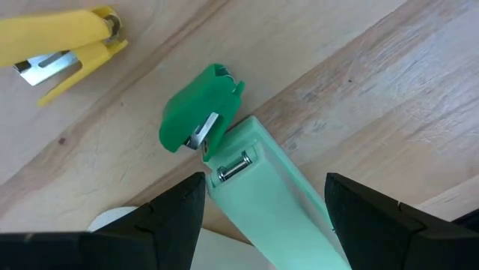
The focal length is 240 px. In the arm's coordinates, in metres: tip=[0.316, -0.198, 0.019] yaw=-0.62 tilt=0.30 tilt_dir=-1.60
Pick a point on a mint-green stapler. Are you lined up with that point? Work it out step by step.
Mint-green stapler: at (269, 202)
Spot straight below the gripper: (263, 179)
Offset right in the picture ≈ -0.002 m
Offset up in the picture ≈ 0.003 m
Picture right, in the arm's axes = (cos(yaw), sin(yaw)) = (cos(-0.62), sin(-0.62)) = (0.814, -0.581)
Picture up, in the arm's axes = (-sin(yaw), cos(yaw)) = (0.581, 0.814)
Move = offset right × picture right + offset up × picture up = -0.002 × (0.814, -0.581) + 0.003 × (0.581, 0.814) = (0.000, 0.004) m
New position = tip + move = (0.316, -0.198) + (0.000, 0.004) = (0.316, -0.194) m
Length of the move = √(0.000² + 0.004²) = 0.004 m
Lined up (within 0.02 m)? 0.004 < 0.02, so yes
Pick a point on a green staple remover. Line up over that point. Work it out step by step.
Green staple remover: at (196, 121)
Spot straight below the gripper: (263, 179)
Offset right in the picture ≈ -0.027 m
Offset up in the picture ≈ 0.030 m
Picture right, in the arm's axes = (cos(yaw), sin(yaw)) = (cos(-0.62), sin(-0.62)) = (0.814, -0.581)
Picture up, in the arm's axes = (-sin(yaw), cos(yaw)) = (0.581, 0.814)
Move = offset right × picture right + offset up × picture up = -0.027 × (0.814, -0.581) + 0.030 × (0.581, 0.814) = (-0.005, 0.040) m
New position = tip + move = (0.316, -0.198) + (-0.005, 0.040) = (0.311, -0.158) m
Length of the move = √((-0.005)² + 0.040²) = 0.040 m
Lined up before the move (within 0.02 m)? 0.040 ≥ 0.02, so no
